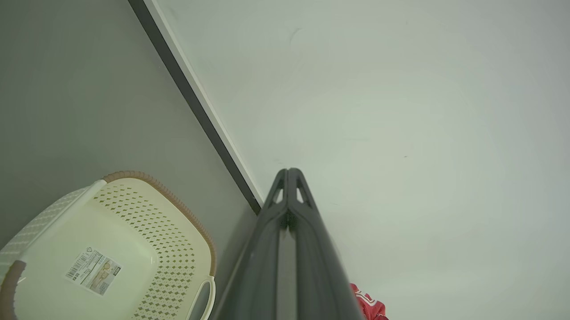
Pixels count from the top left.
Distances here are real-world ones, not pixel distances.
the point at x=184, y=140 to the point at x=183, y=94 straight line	13.9cm
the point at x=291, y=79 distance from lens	56.3cm
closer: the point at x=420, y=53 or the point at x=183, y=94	the point at x=420, y=53
